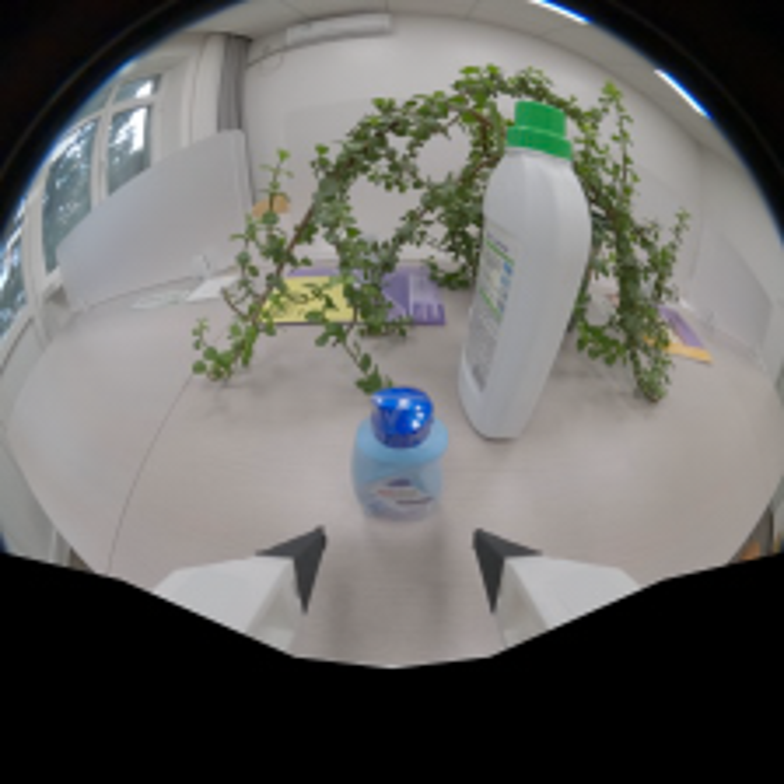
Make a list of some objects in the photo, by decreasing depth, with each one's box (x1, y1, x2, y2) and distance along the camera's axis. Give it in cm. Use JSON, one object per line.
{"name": "yellow and purple paper", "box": [273, 266, 444, 326], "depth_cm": 41.9}
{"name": "blue bottle", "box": [354, 388, 448, 522], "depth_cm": 14.4}
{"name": "white bottle", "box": [458, 102, 592, 438], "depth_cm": 12.5}

